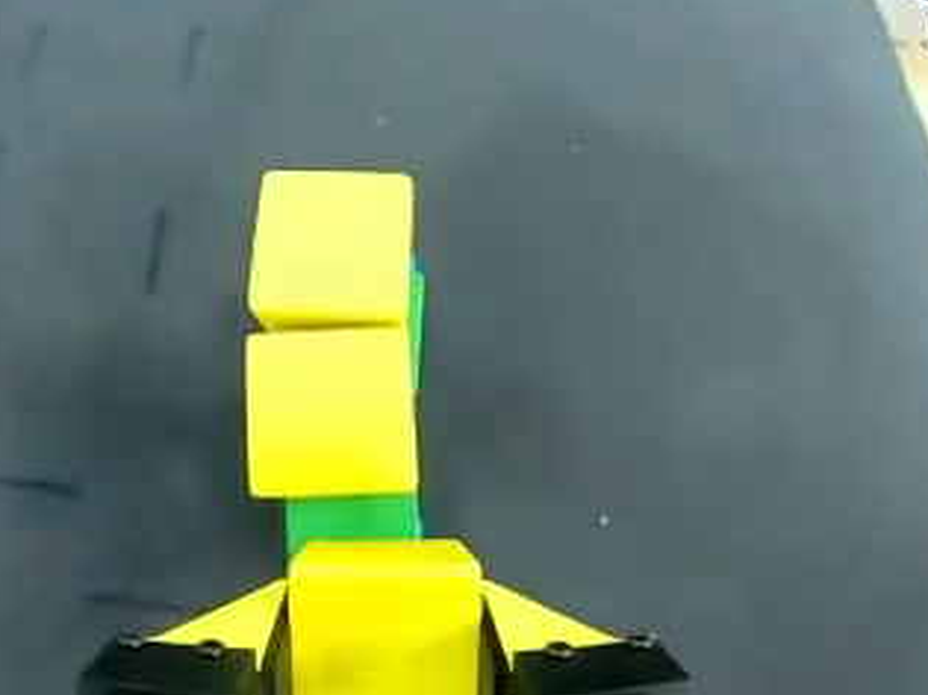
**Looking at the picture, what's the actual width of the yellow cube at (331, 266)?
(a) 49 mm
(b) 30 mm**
(b) 30 mm

